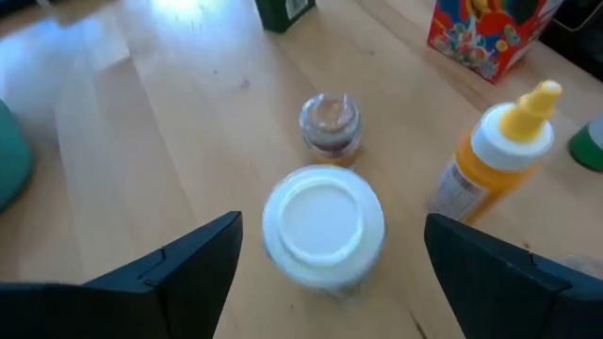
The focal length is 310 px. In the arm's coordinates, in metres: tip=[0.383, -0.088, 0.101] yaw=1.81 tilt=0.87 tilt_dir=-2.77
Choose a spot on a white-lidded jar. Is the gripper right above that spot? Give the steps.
White-lidded jar: pixel (323, 221)
Spot straight below the gripper: (332, 225)
Error right in the image ≈ -0.003 m
Error up in the image ≈ 0.001 m
Image right, in the arm's axes = (cos(yaw), sin(yaw)) = (cos(1.81), sin(1.81)) = (-0.237, 0.972)
Image up, in the arm's axes = (-sin(yaw), cos(yaw)) = (-0.972, -0.237)
Move = error right × image right + error up × image up = -0.003 × (-0.237, 0.972) + 0.001 × (-0.972, -0.237) = (0.000, -0.003) m
New position = tip + move = (0.383, -0.088) + (0.000, -0.003) = (0.383, -0.091) m
Distance to move = √(0.000² + (-0.003)²) = 0.003 m
Lined up (within 0.02 m)? 0.003 < 0.02, so yes
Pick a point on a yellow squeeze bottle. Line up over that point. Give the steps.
Yellow squeeze bottle: pixel (501, 150)
Spot straight below the gripper: (332, 225)
Error right in the image ≈ 0.071 m
Error up in the image ≈ 0.032 m
Image right, in the arm's axes = (cos(yaw), sin(yaw)) = (cos(1.81), sin(1.81)) = (-0.237, 0.972)
Image up, in the arm's axes = (-sin(yaw), cos(yaw)) = (-0.972, -0.237)
Move = error right × image right + error up × image up = 0.071 × (-0.237, 0.972) + 0.032 × (-0.972, -0.237) = (-0.048, 0.061) m
New position = tip + move = (0.383, -0.088) + (-0.048, 0.061) = (0.335, -0.027) m
Distance to move = √((-0.048)² + 0.061²) = 0.078 m
Already lined up (within 0.02 m)? 0.078 ≥ 0.02, so no
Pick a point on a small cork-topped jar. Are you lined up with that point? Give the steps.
Small cork-topped jar: pixel (330, 116)
Spot straight below the gripper: (332, 225)
Error right in the image ≈ -0.001 m
Error up in the image ≈ 0.087 m
Image right, in the arm's axes = (cos(yaw), sin(yaw)) = (cos(1.81), sin(1.81)) = (-0.237, 0.972)
Image up, in the arm's axes = (-sin(yaw), cos(yaw)) = (-0.972, -0.237)
Move = error right × image right + error up × image up = -0.001 × (-0.237, 0.972) + 0.087 × (-0.972, -0.237) = (-0.084, -0.022) m
New position = tip + move = (0.383, -0.088) + (-0.084, -0.022) = (0.299, -0.110) m
Distance to move = √((-0.084)² + (-0.022)²) = 0.087 m
Lined up (within 0.02 m)? 0.087 ≥ 0.02, so no
